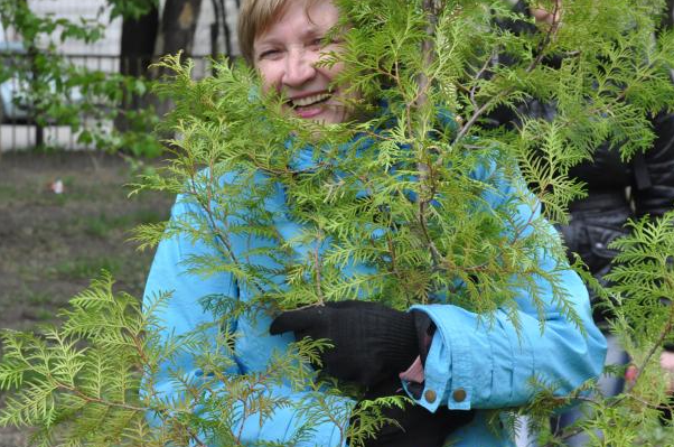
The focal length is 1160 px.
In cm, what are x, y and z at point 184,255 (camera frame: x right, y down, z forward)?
(-27, 6, 204)

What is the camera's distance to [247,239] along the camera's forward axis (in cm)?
197

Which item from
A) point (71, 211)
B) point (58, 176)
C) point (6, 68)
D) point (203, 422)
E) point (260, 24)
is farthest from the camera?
point (58, 176)

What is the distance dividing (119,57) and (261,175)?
1439 cm

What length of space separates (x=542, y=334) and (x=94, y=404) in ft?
2.35

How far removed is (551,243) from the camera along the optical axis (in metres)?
1.79

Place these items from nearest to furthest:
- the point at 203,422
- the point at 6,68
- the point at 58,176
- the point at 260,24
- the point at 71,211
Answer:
the point at 203,422
the point at 260,24
the point at 6,68
the point at 71,211
the point at 58,176

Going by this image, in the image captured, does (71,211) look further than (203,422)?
Yes

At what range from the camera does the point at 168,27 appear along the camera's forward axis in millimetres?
14965

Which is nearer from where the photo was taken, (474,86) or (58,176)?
(474,86)

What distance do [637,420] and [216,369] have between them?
692mm

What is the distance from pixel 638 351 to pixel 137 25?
15031 millimetres

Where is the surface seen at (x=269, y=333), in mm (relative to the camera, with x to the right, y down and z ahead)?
(-114, 185, 1962)

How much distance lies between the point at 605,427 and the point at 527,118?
59 centimetres

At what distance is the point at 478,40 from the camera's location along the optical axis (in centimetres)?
194

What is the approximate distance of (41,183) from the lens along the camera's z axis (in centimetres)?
1472

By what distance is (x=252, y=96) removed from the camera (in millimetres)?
1932

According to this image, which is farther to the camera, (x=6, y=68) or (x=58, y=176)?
(x=58, y=176)

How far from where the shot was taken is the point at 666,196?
3558 mm

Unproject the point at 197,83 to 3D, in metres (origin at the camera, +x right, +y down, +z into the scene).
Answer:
(-0.23, -0.23, 1.94)

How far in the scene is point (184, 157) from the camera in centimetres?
186

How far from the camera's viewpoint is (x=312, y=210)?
1.91 metres

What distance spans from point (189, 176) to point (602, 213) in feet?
6.45
